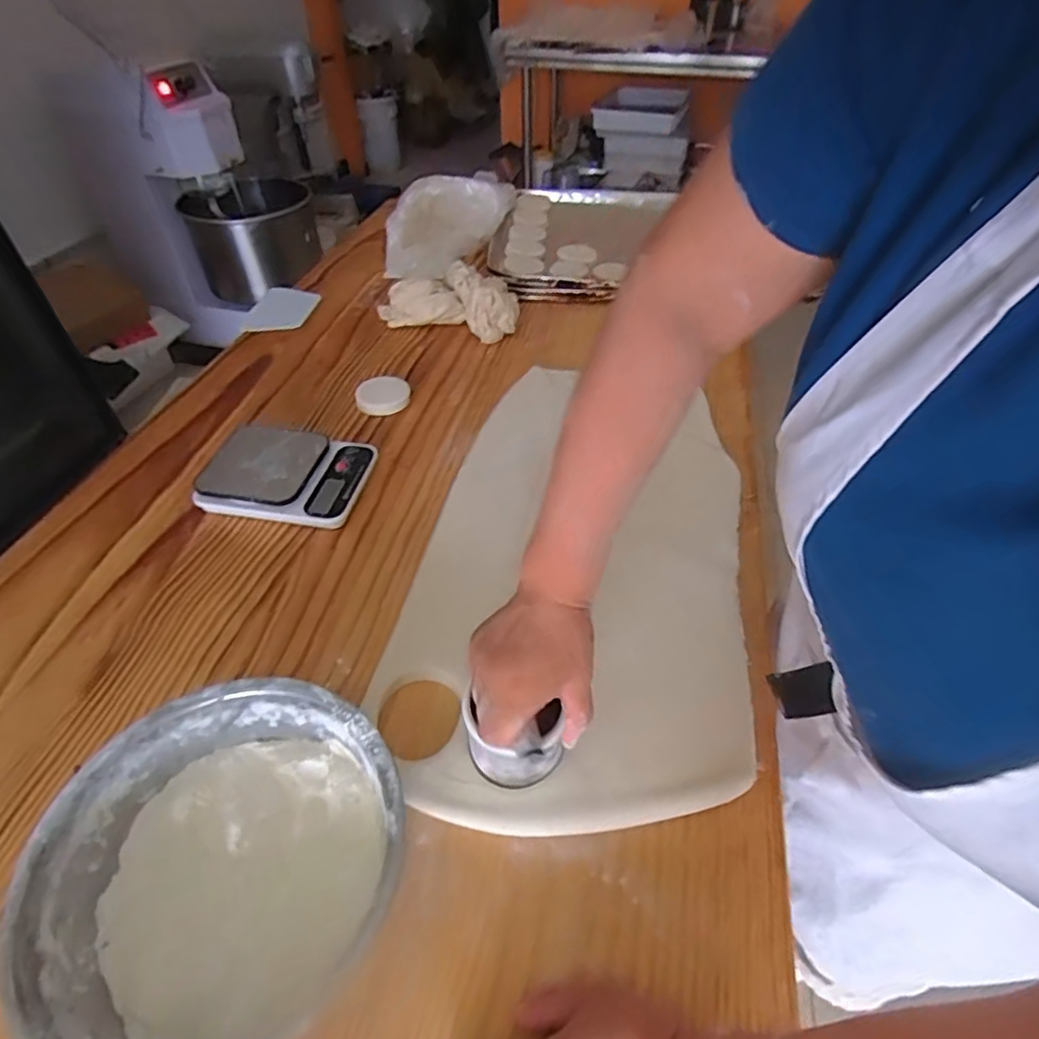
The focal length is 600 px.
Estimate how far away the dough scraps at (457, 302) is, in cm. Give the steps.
Opposite edges: (388, 289), (520, 311)
Actual size ~ 20.5 cm
Size in pixels = sqrt((520 - 388)**2 + (311 - 289)**2) = 134 px
Depth = focal length * actual size / size in pixels = 600 * 20.5 / 134 = 91.8 cm
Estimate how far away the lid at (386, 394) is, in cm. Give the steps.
Opposite edges: (354, 396), (410, 396)
Actual size ~ 7.6 cm
Size in pixels = 410 - 354 = 56 px
Depth = focal length * actual size / size in pixels = 600 * 7.6 / 56 = 81.4 cm
